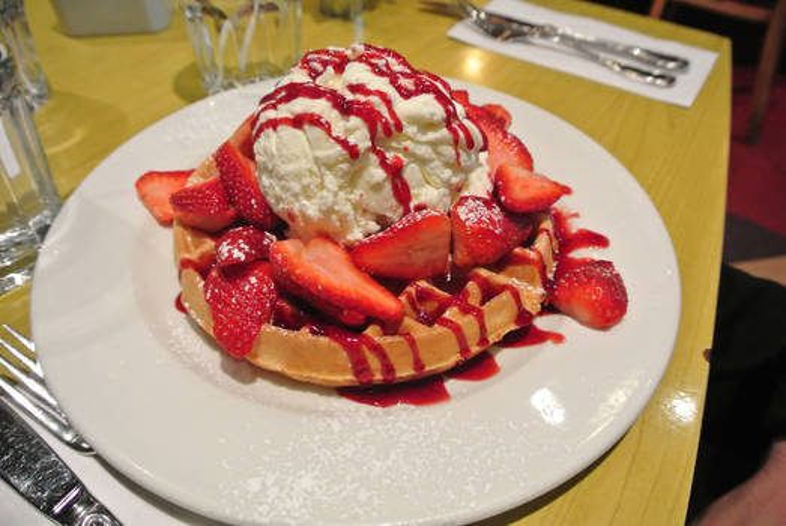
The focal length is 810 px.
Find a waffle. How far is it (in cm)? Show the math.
Pixel: (402, 344)
Opposite edges: (197, 323), (540, 308)
Size in the image = √((540 − 197)² + (323 − 308)²) = 343 px
Real size ≈ 14.3 cm
Distance from the camera = focal length × real size ÷ size in the image = 810 × 14.3 ÷ 343 = 33.8 cm
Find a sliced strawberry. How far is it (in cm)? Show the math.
Pixel: (331, 278)
Opposite edges: (271, 248), (403, 313)
Size in the image = √((403 − 271)² + (313 − 248)²) = 147 px
Real size ≈ 6.0 cm
Distance from the camera = focal length × real size ÷ size in the image = 810 × 6.0 ÷ 147 = 33.1 cm
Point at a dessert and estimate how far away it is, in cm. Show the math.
Pixel: (371, 230)
Opposite edges: (142, 199), (615, 271)
Size in the image = √((615 − 142)² + (271 − 199)²) = 478 px
Real size ≈ 20.7 cm
Distance from the camera = focal length × real size ÷ size in the image = 810 × 20.7 ÷ 478 = 35.1 cm
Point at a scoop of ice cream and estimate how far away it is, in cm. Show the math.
Pixel: (362, 145)
Opposite edges: (254, 145), (483, 145)
Size in the image = 483 − 254 = 229 px
Real size ≈ 9.9 cm
Distance from the camera = focal length × real size ÷ size in the image = 810 × 9.9 ÷ 229 = 35.0 cm
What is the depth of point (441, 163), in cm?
35.9
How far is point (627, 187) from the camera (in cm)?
41.6
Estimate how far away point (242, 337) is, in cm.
32.7
